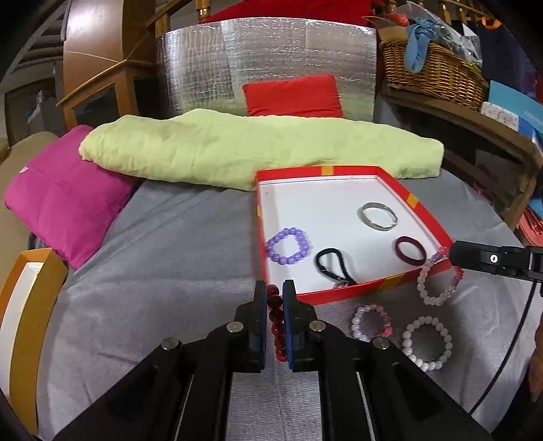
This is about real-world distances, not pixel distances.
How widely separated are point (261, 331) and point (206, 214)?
0.287 meters

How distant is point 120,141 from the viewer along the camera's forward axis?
0.295m

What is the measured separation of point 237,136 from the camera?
0.375 meters

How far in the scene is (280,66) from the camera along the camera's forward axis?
0.698 meters

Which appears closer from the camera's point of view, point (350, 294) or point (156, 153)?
point (350, 294)

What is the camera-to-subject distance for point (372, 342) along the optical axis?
0.218 feet

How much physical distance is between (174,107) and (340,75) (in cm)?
78.1

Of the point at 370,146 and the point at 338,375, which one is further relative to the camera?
the point at 370,146

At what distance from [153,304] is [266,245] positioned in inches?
6.42

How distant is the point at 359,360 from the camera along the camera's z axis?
6.5cm

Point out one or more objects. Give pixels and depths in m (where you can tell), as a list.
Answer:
- red bead bracelet [277, 326]
- maroon band [409, 254]
- red cushion [294, 95]: 0.726 m
- wicker basket [438, 68]
- purple bead bracelet [288, 246]
- folded green blanket [258, 149]: 0.364 m

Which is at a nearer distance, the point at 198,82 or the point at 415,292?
the point at 415,292

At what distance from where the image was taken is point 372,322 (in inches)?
7.13

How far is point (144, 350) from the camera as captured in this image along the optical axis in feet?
0.536

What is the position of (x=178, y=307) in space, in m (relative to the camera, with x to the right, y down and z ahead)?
(-0.104, 0.085, 0.207)

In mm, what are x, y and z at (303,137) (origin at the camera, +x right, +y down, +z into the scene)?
(67, -196, 394)

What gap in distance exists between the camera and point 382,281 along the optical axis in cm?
19.0

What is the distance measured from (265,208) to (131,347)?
27.9 centimetres
